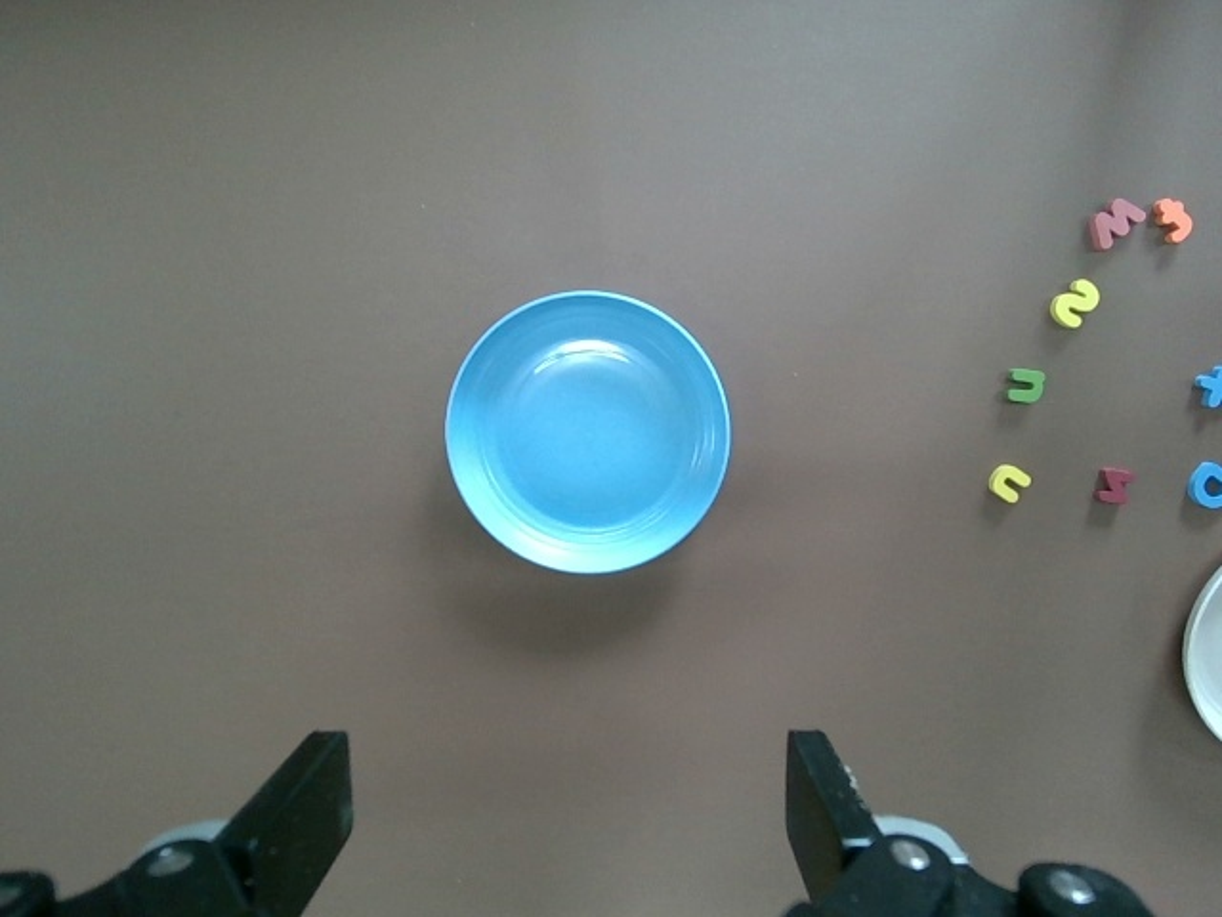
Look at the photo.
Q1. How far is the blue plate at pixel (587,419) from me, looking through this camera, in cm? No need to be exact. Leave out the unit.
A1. 53

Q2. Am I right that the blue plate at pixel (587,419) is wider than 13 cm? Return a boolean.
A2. true

